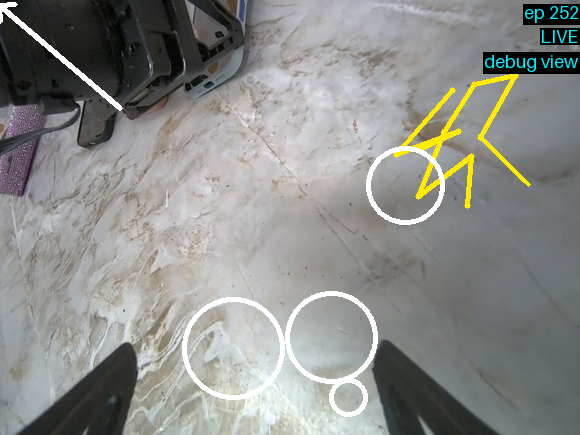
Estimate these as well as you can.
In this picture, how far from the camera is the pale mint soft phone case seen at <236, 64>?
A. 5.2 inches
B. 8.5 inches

B.

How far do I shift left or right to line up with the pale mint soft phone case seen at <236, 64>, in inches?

0.6 inches left

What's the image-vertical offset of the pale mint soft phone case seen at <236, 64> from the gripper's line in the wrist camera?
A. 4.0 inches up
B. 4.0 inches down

A.

